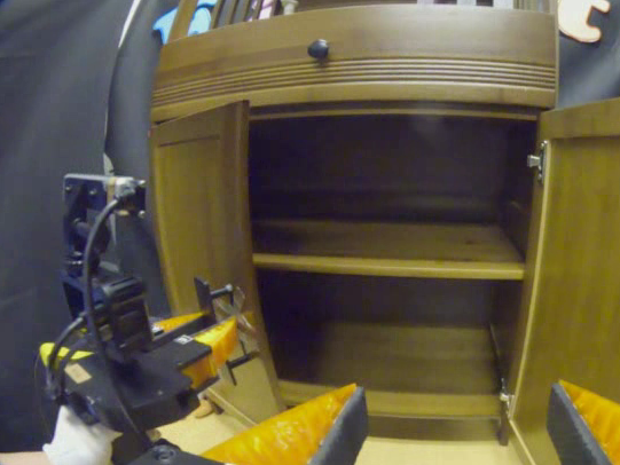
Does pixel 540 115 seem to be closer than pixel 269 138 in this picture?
Yes

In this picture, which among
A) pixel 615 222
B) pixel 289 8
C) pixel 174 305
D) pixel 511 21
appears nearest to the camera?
pixel 615 222

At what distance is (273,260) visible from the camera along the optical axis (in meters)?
0.525

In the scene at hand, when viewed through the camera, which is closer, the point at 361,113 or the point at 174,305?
the point at 361,113

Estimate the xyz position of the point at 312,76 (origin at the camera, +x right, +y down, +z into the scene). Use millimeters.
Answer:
(-13, -217, 423)

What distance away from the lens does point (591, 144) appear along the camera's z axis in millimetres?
228

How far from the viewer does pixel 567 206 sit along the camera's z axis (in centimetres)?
28.2

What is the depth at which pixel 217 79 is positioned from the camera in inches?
18.56

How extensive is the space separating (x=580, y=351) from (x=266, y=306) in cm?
78.1

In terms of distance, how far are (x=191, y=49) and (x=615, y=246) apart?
602 millimetres

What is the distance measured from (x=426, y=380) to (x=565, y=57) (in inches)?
40.12

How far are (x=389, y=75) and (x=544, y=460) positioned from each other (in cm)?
58.8

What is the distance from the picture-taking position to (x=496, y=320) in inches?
25.77

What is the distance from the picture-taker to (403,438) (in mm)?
551

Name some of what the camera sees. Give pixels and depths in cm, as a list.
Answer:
- shoe cabinet (391,57): 38.6 cm

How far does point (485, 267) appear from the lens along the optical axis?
42.0cm

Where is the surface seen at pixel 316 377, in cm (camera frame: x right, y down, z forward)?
(-0.5, 31.4, 66.9)

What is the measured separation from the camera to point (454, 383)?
22.61 inches
